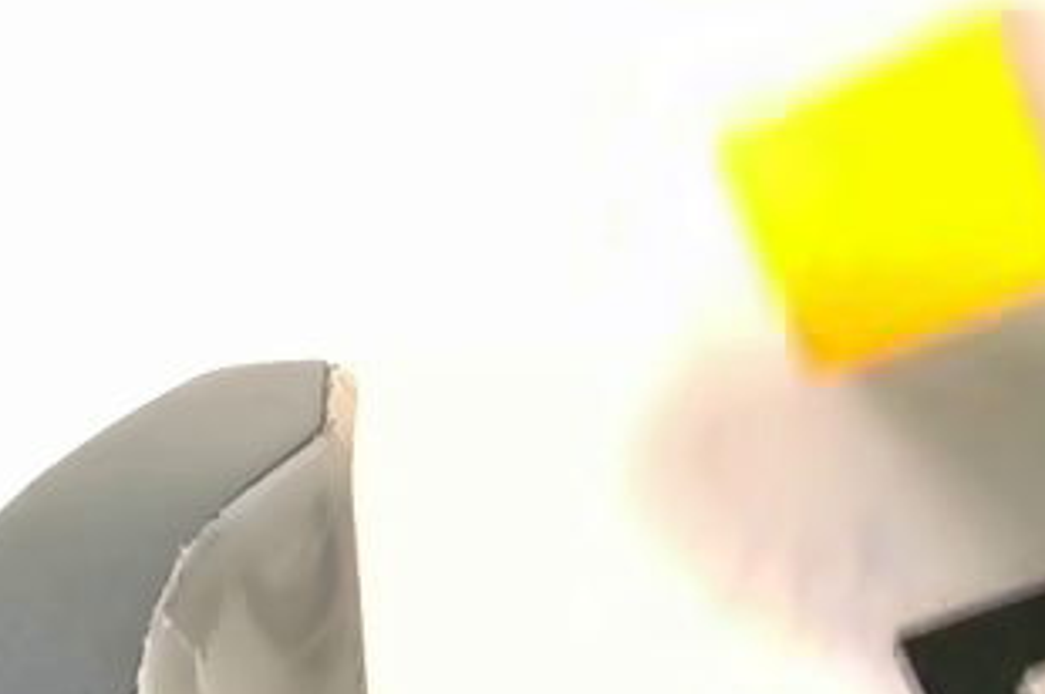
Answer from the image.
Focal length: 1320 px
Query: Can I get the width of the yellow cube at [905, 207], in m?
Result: about 0.04 m
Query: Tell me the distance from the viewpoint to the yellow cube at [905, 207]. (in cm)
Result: about 20 cm
